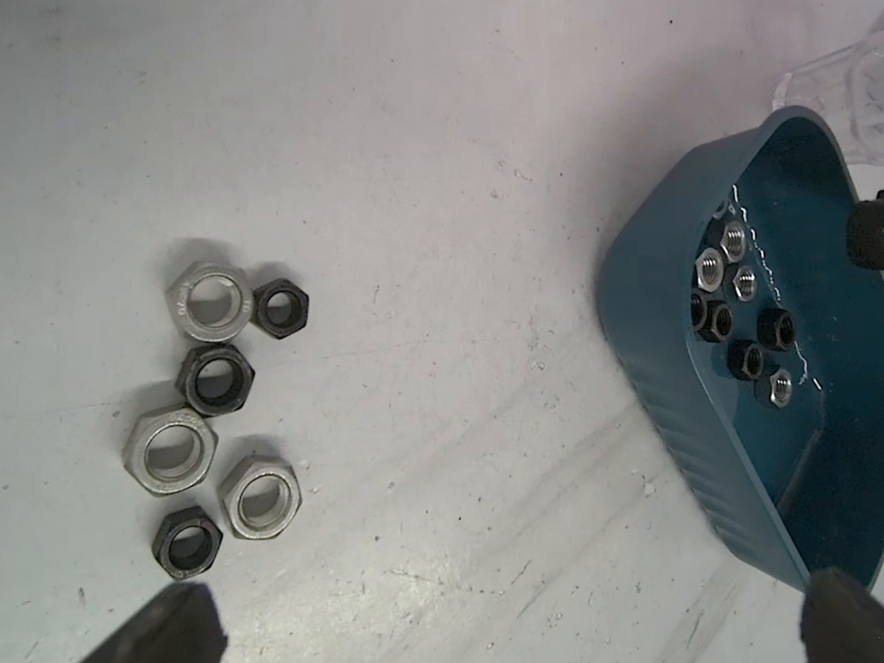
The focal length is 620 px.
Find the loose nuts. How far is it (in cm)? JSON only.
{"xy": [167, 452], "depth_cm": 20.2}
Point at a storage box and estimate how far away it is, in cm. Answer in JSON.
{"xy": [649, 345], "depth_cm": 28.3}
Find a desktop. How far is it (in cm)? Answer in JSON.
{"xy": [438, 77], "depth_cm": 26.6}
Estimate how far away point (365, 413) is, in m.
0.24
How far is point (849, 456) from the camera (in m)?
0.41
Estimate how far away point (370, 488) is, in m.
0.24
